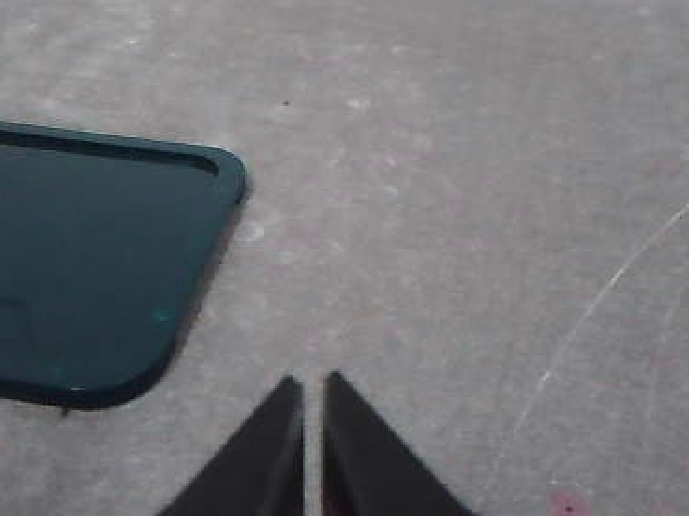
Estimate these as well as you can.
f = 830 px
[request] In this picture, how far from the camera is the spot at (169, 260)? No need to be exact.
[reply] I'd say 0.33 m.
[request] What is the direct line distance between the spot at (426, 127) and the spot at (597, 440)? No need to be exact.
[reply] roughly 0.22 m
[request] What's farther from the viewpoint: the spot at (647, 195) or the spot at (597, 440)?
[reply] The more distant is the spot at (647, 195).
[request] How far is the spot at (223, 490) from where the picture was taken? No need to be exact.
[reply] That's 0.09 m.
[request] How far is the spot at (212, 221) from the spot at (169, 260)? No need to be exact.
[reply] About 0.03 m.
